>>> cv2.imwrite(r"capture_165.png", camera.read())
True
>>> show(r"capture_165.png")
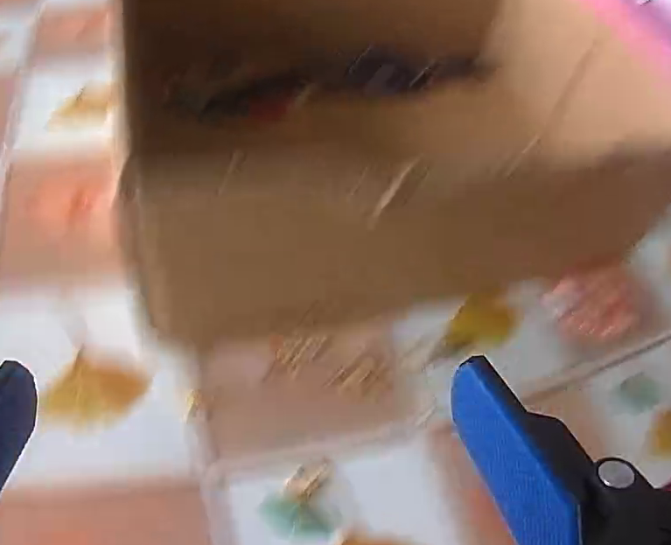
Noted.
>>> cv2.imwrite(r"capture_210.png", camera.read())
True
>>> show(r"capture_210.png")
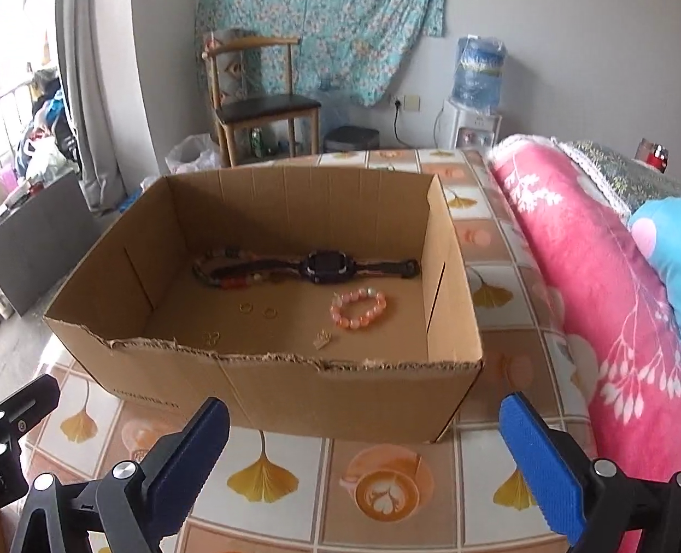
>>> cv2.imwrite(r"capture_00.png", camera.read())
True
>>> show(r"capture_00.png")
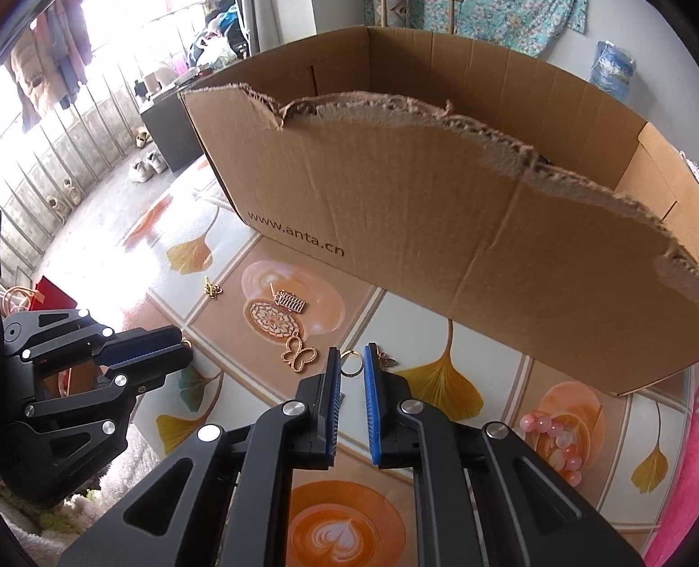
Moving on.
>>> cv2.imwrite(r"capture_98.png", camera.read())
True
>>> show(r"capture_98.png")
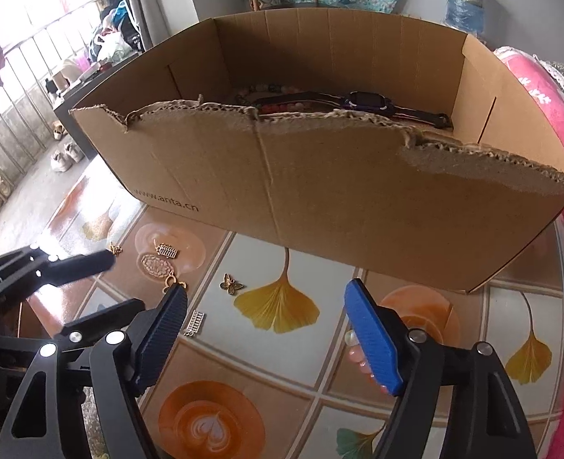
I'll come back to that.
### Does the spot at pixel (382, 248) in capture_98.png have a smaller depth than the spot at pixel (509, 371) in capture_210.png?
Yes.

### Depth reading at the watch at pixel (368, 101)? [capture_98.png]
24 centimetres.

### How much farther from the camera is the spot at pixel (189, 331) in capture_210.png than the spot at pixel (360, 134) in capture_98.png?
23 centimetres.

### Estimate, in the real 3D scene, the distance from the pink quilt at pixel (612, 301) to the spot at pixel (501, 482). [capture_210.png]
25 centimetres.

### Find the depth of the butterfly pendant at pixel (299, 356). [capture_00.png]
15 centimetres.

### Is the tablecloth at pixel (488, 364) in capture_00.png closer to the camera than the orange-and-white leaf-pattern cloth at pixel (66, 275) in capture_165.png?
Yes.

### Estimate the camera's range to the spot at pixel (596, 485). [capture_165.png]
7 centimetres.

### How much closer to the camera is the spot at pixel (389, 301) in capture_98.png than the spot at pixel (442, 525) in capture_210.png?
3 centimetres.

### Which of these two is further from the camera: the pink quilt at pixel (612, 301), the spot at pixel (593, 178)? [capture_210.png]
The spot at pixel (593, 178).

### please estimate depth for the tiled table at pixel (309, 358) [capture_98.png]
14 centimetres.

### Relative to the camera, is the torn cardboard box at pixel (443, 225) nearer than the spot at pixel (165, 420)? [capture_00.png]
Yes.

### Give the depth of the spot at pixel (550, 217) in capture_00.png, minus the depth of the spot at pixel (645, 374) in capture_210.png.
-15 centimetres.

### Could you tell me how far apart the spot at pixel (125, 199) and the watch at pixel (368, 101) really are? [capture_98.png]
28 centimetres.

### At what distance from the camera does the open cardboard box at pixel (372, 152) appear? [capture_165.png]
33 centimetres.

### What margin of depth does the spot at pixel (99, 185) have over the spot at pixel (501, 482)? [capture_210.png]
121 centimetres.

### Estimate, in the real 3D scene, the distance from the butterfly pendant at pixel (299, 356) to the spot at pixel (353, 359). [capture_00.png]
3 centimetres.

